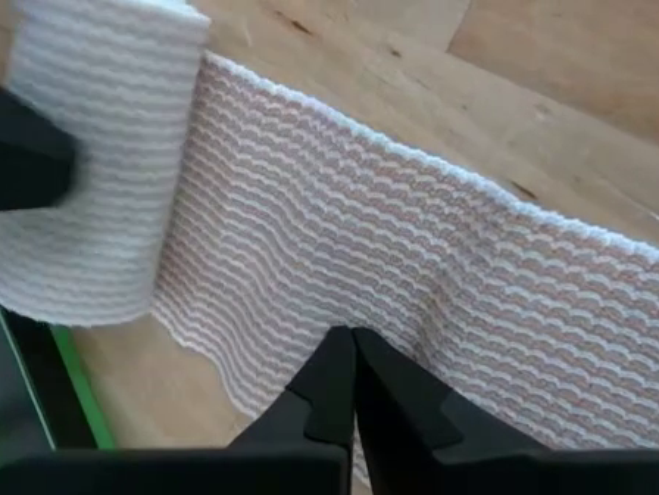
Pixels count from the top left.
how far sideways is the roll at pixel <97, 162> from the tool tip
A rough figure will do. 5 cm to the left
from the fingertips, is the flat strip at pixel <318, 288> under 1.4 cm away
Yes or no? no
